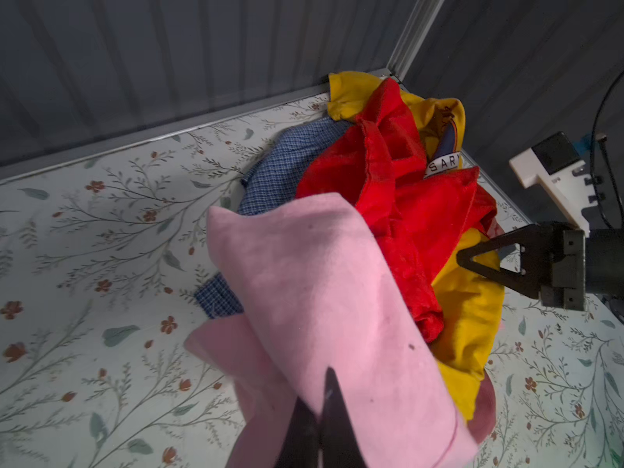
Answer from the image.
<question>Along the viewing direction, how far away is point (x=204, y=278)? Measure in centimetres.</question>
<answer>about 32.0 cm</answer>
<question>What's the as-the-crow-flies distance from point (x=496, y=162) to point (x=587, y=401)? Measure in centimetres.</question>
<answer>about 43.6 cm</answer>
<question>Is point (x=320, y=355) further back in the scene than point (x=133, y=356)?</question>
<answer>no</answer>
<question>Relative to the camera, is point (x=118, y=392) nearer than point (x=587, y=401)?</question>
<answer>yes</answer>
<question>What distance is point (x=113, y=288) from the camera at? Measure in centimetres.</question>
<answer>about 29.3 cm</answer>
<question>Report the point-to-point distance between point (x=133, y=356) and point (x=320, y=355). Measure in centimetres.</question>
<answer>about 27.1 cm</answer>
<question>the depth at point (x=496, y=162)? Measure in centimetres.</question>
<answer>about 58.6 cm</answer>
<question>Point (x=118, y=392) from point (x=204, y=278), distance? Measure in centimetres.</question>
<answer>about 12.4 cm</answer>
